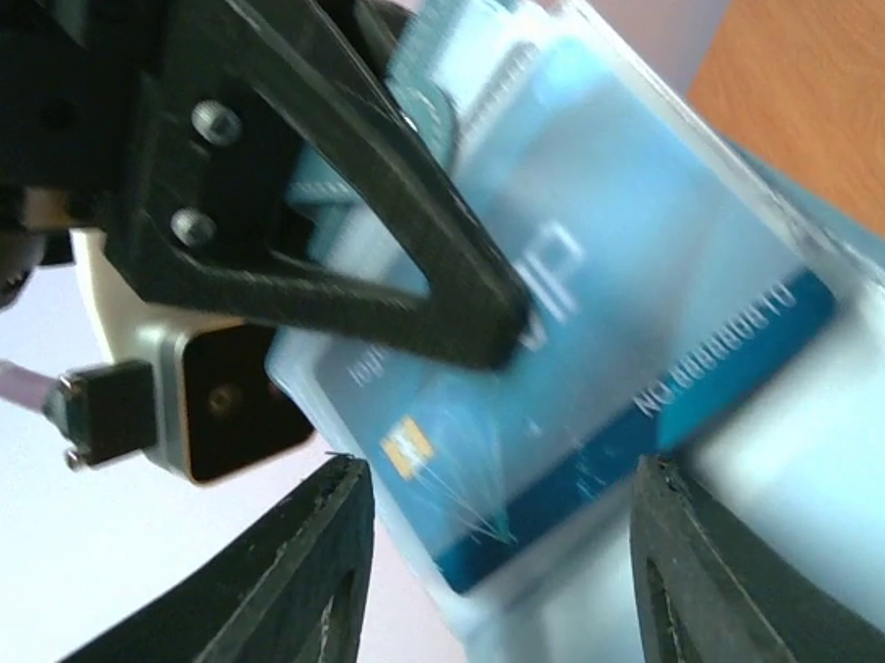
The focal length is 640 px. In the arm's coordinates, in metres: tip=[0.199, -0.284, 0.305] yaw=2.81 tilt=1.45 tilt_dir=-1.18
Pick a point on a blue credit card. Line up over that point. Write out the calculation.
Blue credit card: pixel (675, 303)
Spot straight below the gripper: (569, 494)
Error right in the image ≈ 0.023 m
Error up in the image ≈ 0.024 m
Image right, in the arm's axes = (cos(yaw), sin(yaw)) = (cos(2.81), sin(2.81)) = (-0.946, 0.326)
Image up, in the arm's axes = (-sin(yaw), cos(yaw)) = (-0.326, -0.946)
Move = error right × image right + error up × image up = 0.023 × (-0.946, 0.326) + 0.024 × (-0.326, -0.946) = (-0.030, -0.015) m
Target = tip + move = (0.199, -0.284) + (-0.030, -0.015) = (0.169, -0.299) m
Distance to move = √((-0.030)² + (-0.015)²) = 0.034 m
Lined up before moving (within 0.02 m)? 0.034 ≥ 0.02, so no
